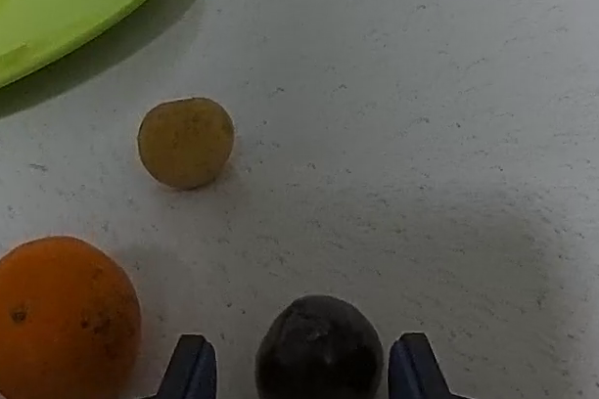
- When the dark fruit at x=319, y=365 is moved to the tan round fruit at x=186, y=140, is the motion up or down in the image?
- up
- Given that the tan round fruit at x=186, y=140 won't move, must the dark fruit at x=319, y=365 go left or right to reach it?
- left
